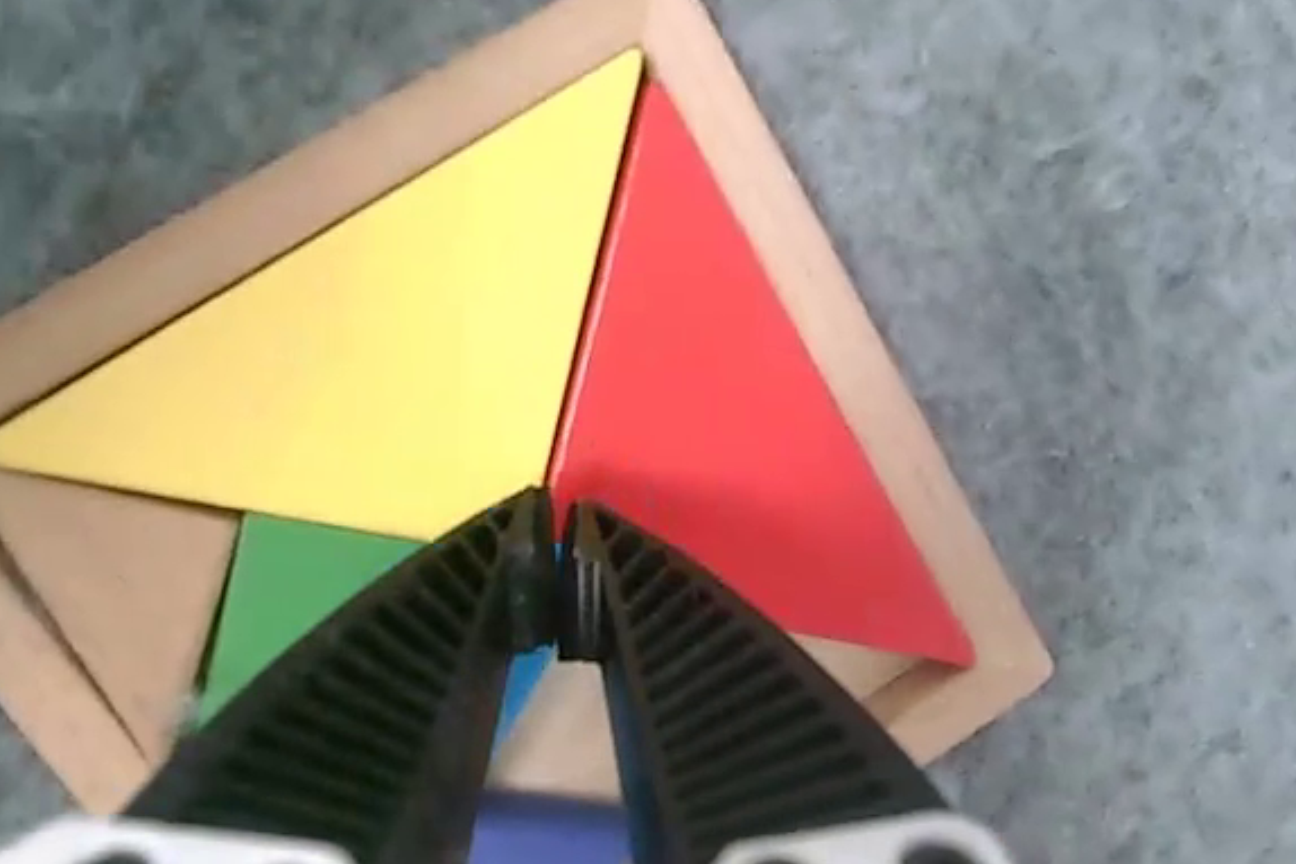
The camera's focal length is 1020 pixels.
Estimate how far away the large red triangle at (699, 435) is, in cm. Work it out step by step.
Actual size ≈ 3.7 cm
Opposite edges: (582, 500), (817, 370)
Size in the image = √((817 − 582)² + (500 − 370)²) = 269 px
Distance = focal length × actual size ÷ size in the image = 1020 × 3.7 ÷ 269 = 14.0 cm
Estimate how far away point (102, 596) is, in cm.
12.8
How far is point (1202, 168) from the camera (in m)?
0.160
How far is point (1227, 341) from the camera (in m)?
0.164
